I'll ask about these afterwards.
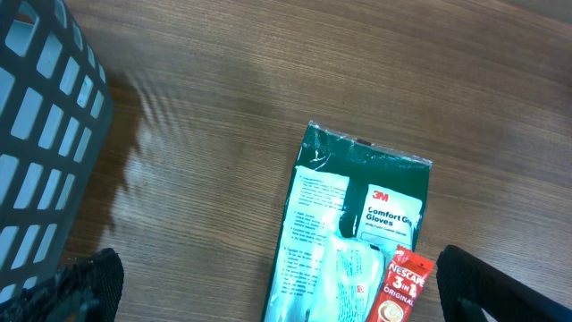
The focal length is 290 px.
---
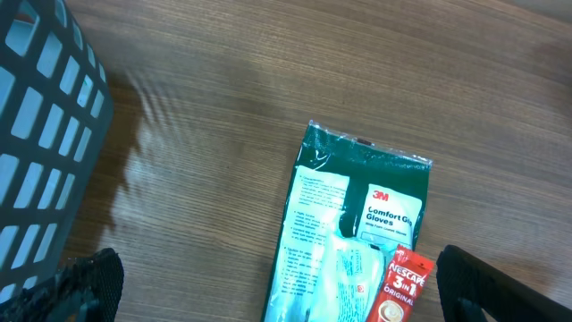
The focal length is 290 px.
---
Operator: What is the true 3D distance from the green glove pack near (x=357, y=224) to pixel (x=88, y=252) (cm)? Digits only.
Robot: 24.2
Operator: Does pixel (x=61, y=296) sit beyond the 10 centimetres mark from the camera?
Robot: Nope
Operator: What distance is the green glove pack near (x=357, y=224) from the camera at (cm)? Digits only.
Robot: 27.5
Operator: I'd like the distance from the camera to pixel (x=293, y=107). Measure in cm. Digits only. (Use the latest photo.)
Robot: 30.5
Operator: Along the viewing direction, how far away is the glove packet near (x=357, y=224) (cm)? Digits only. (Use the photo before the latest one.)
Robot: 27.5
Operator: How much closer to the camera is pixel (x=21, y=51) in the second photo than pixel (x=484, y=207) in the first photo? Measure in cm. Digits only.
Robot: 17.0
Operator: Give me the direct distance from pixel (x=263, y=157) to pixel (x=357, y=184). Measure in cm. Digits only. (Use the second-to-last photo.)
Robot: 9.6
